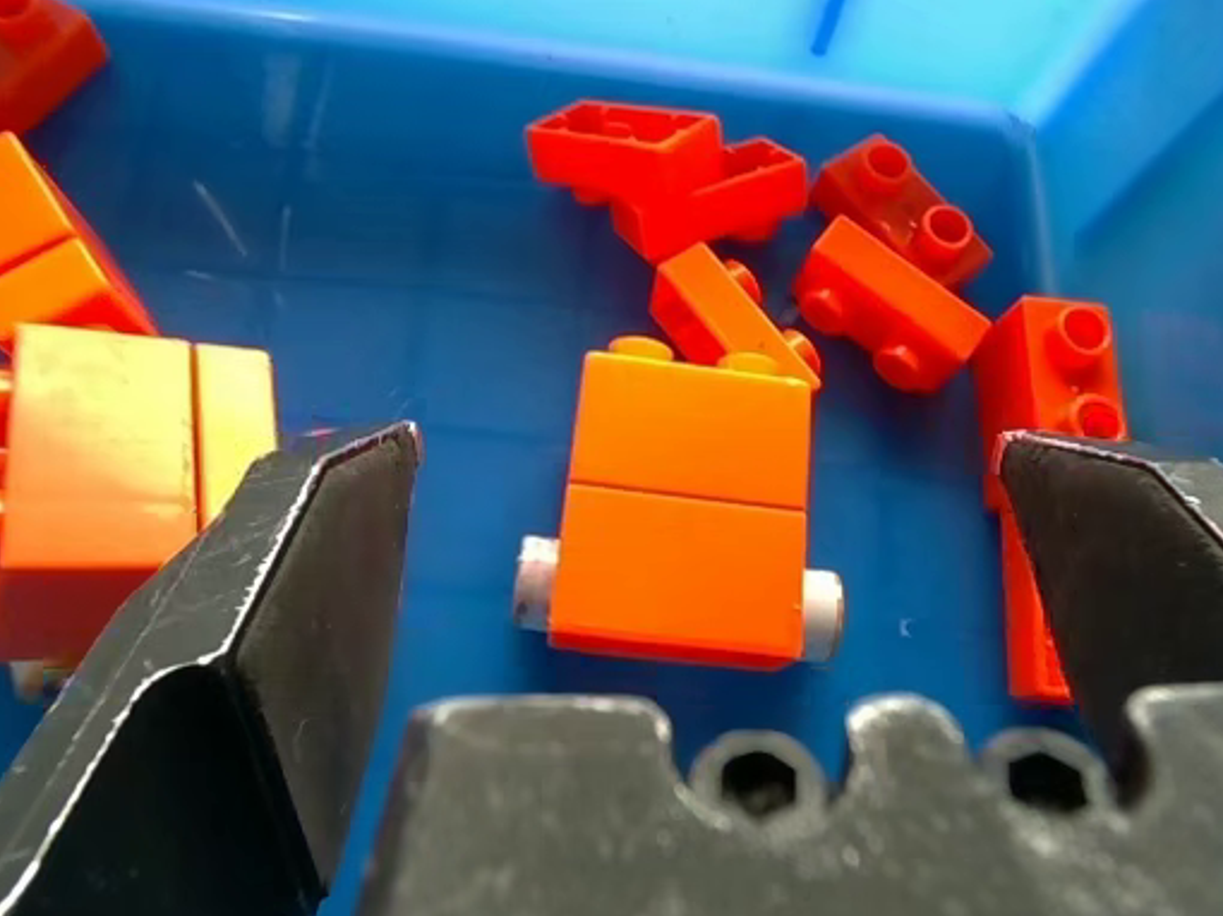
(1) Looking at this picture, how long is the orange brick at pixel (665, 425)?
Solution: 33 millimeters
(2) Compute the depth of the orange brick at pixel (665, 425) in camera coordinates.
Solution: 133 millimeters
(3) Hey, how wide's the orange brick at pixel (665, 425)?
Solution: 19 millimeters
